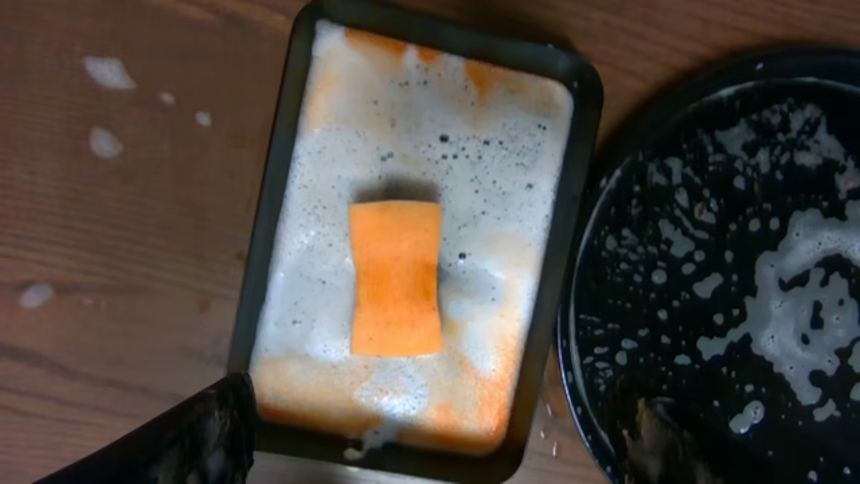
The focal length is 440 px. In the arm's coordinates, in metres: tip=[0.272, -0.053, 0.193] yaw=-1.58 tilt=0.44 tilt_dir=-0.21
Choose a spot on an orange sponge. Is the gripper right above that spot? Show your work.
Orange sponge: pixel (397, 277)
Spot straight below the gripper: (404, 289)
Gap right in the image ≈ -0.004 m
Gap up in the image ≈ 0.007 m
Image right, in the arm's axes = (cos(yaw), sin(yaw)) = (cos(-1.58), sin(-1.58)) = (-0.009, -1.000)
Image up, in the arm's axes = (-sin(yaw), cos(yaw)) = (1.000, -0.009)
Move = gap right × image right + gap up × image up = -0.004 × (-0.009, -1.000) + 0.007 × (1.000, -0.009) = (0.007, 0.004) m
New position = tip + move = (0.272, -0.053) + (0.007, 0.004) = (0.279, -0.049) m
Distance to move = √(0.007² + 0.004²) = 0.008 m
Lined up (within 0.02 m)? 0.008 < 0.02, so yes
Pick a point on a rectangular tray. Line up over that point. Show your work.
Rectangular tray: pixel (276, 242)
Spot straight below the gripper: (404, 289)
Gap right in the image ≈ -0.081 m
Gap up in the image ≈ 0.027 m
Image right, in the arm's axes = (cos(yaw), sin(yaw)) = (cos(-1.58), sin(-1.58)) = (-0.009, -1.000)
Image up, in the arm's axes = (-sin(yaw), cos(yaw)) = (1.000, -0.009)
Move = gap right × image right + gap up × image up = -0.081 × (-0.009, -1.000) + 0.027 × (1.000, -0.009) = (0.028, 0.081) m
New position = tip + move = (0.272, -0.053) + (0.028, 0.081) = (0.300, 0.028) m
Distance to move = √(0.028² + 0.081²) = 0.086 m
Lined up before moving (within 0.02 m)? 0.086 ≥ 0.02, so no
